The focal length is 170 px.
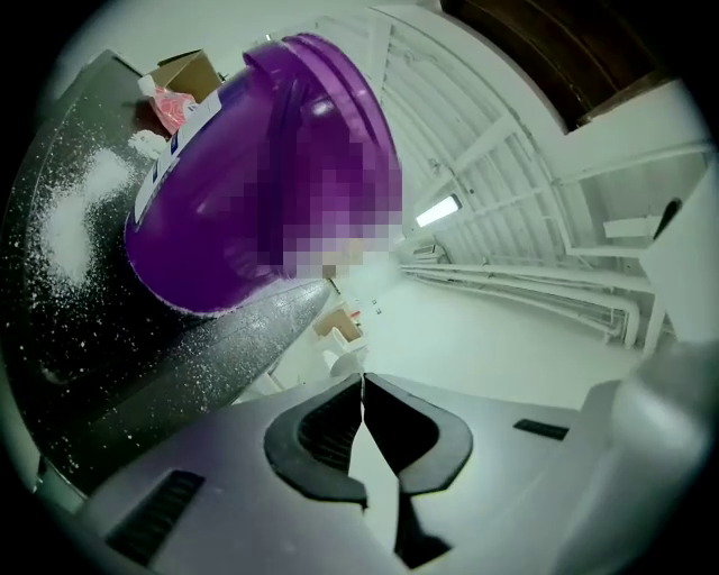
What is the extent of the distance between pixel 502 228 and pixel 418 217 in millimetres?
1324

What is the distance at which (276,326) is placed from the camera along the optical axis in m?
0.193

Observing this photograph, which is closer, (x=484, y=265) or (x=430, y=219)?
(x=484, y=265)

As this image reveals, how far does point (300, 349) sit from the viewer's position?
2.175m

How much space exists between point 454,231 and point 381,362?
2.321 meters

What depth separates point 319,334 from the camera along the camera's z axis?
2861 millimetres

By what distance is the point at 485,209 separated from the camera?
4.481 ft

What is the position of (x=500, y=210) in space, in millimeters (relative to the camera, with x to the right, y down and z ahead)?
(1544, -874, 1422)

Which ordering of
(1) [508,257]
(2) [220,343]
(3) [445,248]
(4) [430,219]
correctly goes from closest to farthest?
(2) [220,343] → (1) [508,257] → (4) [430,219] → (3) [445,248]

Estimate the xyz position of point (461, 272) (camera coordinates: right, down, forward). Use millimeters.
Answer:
(1647, -295, 2468)

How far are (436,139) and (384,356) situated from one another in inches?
116.32

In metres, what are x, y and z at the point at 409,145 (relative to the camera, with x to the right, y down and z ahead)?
(0.777, -2.217, 2.055)

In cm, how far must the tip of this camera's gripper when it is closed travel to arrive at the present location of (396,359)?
221.1

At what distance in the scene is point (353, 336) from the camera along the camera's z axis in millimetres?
2854

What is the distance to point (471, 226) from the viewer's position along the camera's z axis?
2.015 meters

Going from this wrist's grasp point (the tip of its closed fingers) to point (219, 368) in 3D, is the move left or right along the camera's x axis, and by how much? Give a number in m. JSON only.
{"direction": "left", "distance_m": 0.113}

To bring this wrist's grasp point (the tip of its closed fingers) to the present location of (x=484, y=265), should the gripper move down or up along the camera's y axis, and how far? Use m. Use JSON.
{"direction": "up", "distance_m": 0.352}

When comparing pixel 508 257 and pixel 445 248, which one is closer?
pixel 508 257

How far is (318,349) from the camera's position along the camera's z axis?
2456 mm

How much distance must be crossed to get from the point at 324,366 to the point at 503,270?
213.3cm

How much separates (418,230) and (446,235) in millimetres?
990

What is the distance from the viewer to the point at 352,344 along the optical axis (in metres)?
2.662

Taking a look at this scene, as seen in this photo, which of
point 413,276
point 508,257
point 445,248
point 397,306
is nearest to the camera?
point 508,257

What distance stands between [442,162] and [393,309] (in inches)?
113.94

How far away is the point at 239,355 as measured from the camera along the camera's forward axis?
0.125 metres

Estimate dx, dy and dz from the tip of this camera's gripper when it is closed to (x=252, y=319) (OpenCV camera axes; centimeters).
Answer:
(-12.2, -2.2, 5.4)
